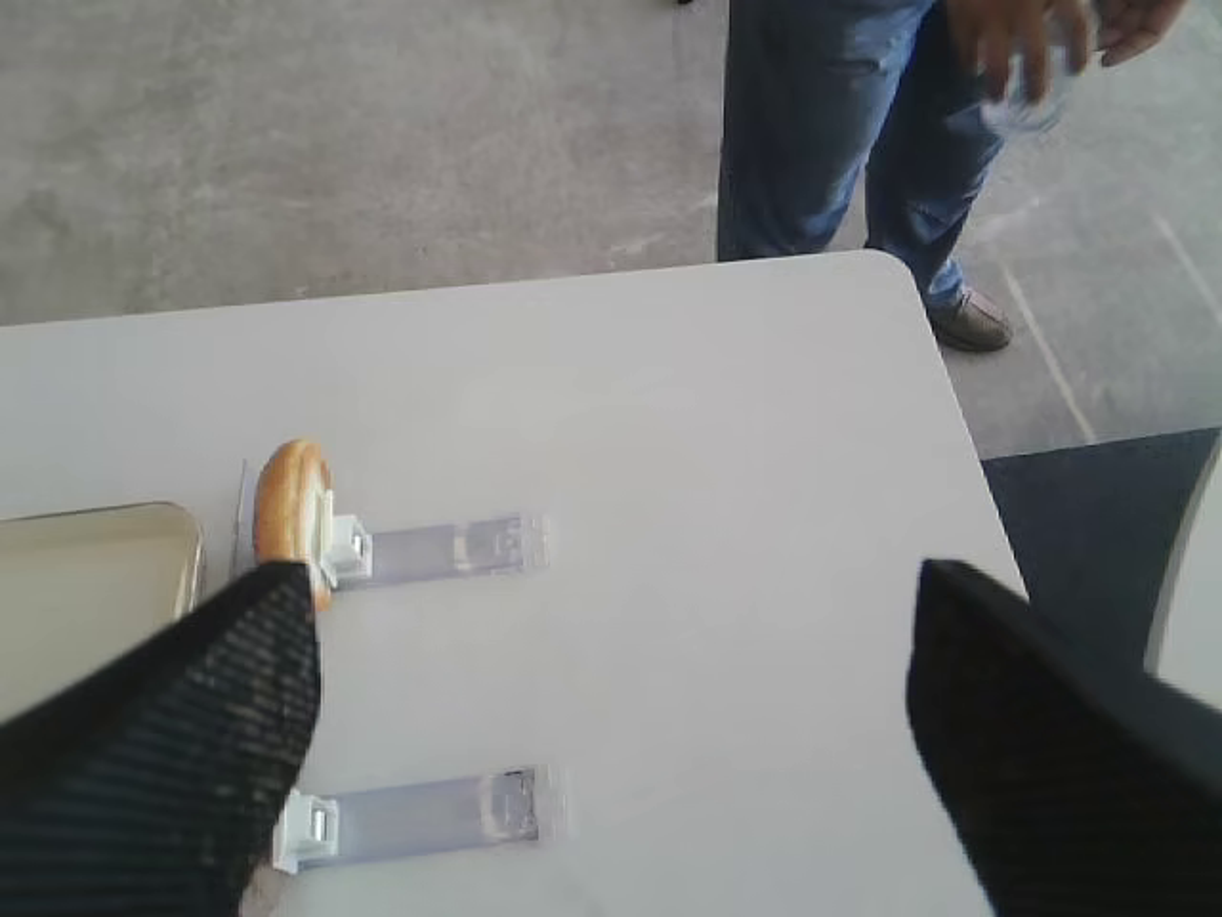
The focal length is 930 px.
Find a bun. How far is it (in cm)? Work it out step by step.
Position in the image: (294, 482)
Opposite edges: (254, 524), (317, 525)
Apparent span = sqrt((317 - 254)^2 + (525 - 524)^2) = 63 px
Real span: about 3.1 cm
Distance = focal length * real span / apparent span = 930 * 3.1 / 63 = 45.8 cm
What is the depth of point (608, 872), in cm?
46.8
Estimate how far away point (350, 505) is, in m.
0.579
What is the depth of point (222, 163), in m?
1.894
